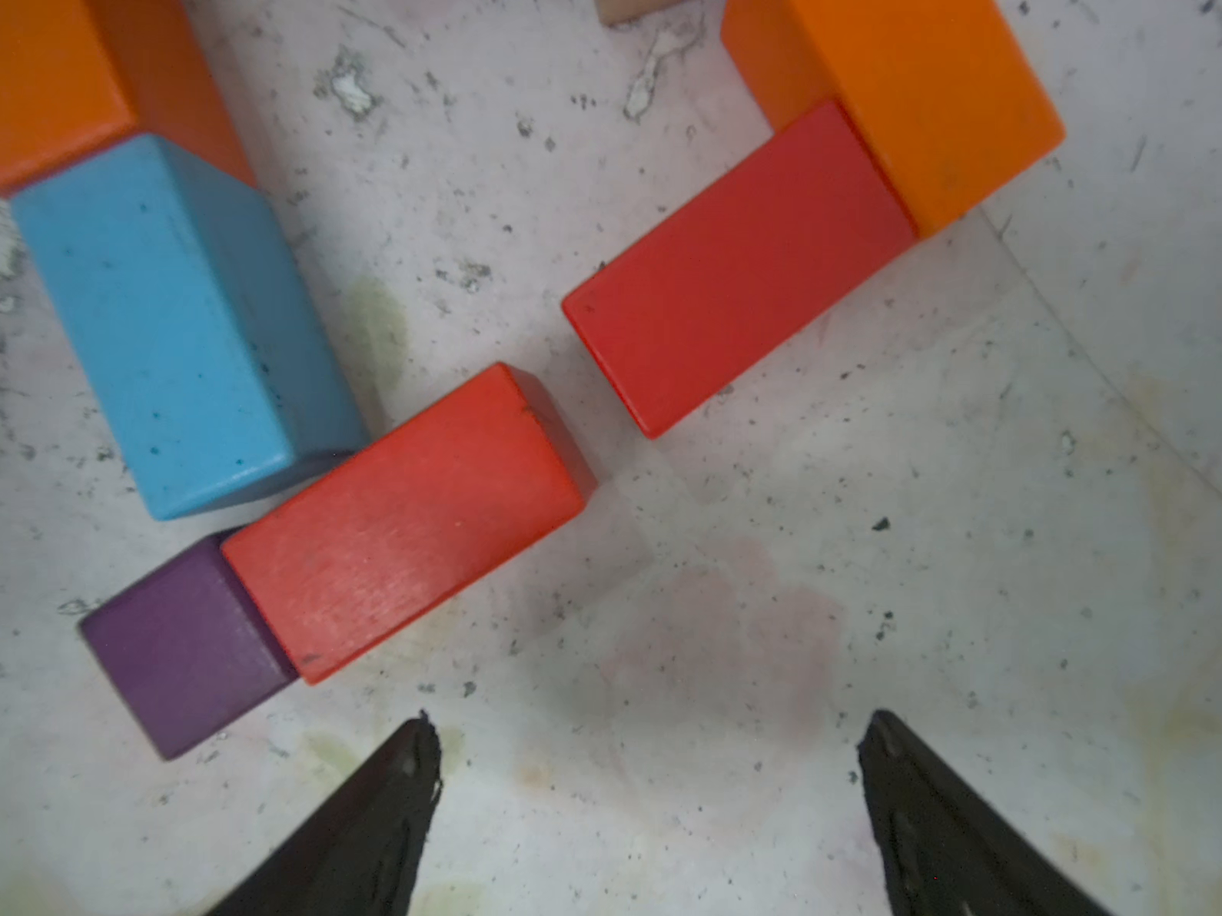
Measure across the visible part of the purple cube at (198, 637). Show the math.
Real span ≈ 2.9 cm
Edge pixels: (154, 570), (247, 711)
Apparent span = √((247 − 154)² + (711 − 570)²) = 169 px
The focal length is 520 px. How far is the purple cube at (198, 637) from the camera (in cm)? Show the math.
Distance from the camera = focal length × real span ÷ apparent span = 520 × 2.9 ÷ 169 = 8.9 cm
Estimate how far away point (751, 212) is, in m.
0.090
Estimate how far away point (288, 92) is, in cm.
11.5
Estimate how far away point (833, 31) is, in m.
0.087
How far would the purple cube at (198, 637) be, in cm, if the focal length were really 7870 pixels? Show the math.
Distance from the camera = focal length × real span ÷ apparent span = 7870 × 2.9 ÷ 169 = 135.0 cm
